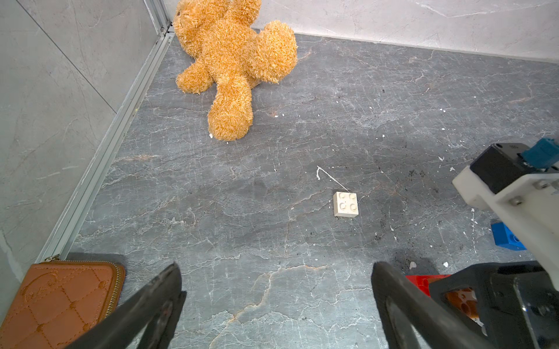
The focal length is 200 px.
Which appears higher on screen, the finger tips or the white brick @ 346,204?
The white brick @ 346,204 is higher in the picture.
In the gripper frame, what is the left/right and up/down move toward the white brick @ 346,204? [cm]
Go 10.1 cm right and 9.3 cm down.
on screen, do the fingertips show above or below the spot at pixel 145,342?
The fingertips appear above the spot at pixel 145,342 in the photo.
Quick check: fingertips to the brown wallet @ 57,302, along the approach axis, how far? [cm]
About 6.6 cm along the axis.
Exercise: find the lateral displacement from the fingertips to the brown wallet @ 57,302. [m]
0.243 m left.
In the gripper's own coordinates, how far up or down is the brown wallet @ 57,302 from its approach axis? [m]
Go 0.132 m down.
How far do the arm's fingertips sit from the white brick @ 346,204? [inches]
8.9 in.
